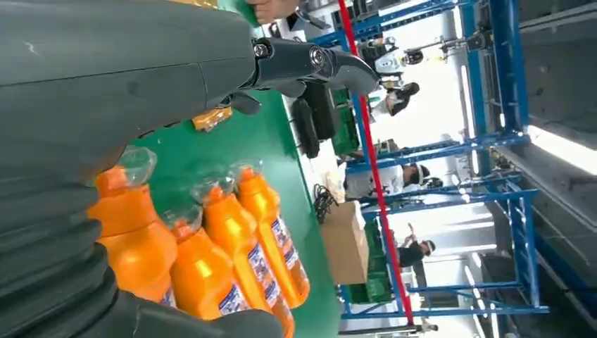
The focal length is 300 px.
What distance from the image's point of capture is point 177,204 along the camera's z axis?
0.394 meters

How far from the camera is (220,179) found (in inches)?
16.72

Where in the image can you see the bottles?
(211, 246)

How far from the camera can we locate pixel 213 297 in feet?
1.072
